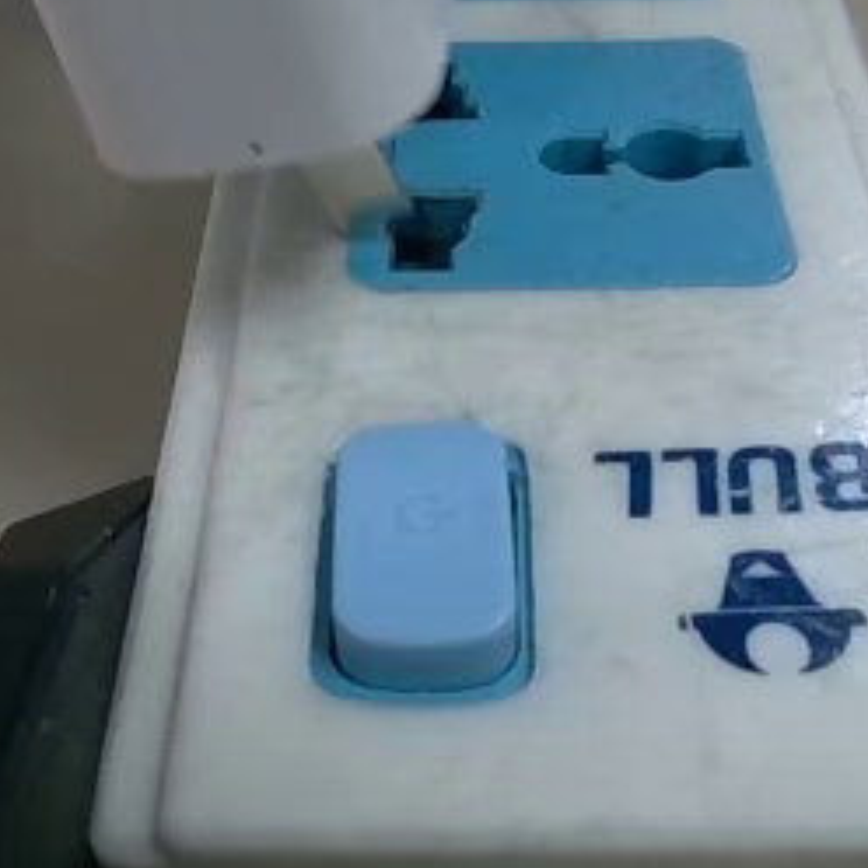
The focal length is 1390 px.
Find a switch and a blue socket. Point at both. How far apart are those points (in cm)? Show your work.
Switch: pixel (425, 554), depth ≈ 8.1 cm
Blue socket: pixel (589, 159), depth ≈ 11.5 cm
Difference in the image plane ≈ 3.3 cm
Depth difference = 11.5 − 8.1 = 3.4 cm
Distance = √(difference in the image plane² + depth difference²) = √(3.3² + 3.4²) = 4.7 cm
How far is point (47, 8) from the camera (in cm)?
7.9
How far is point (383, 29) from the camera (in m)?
0.08
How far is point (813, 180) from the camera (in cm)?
10.9
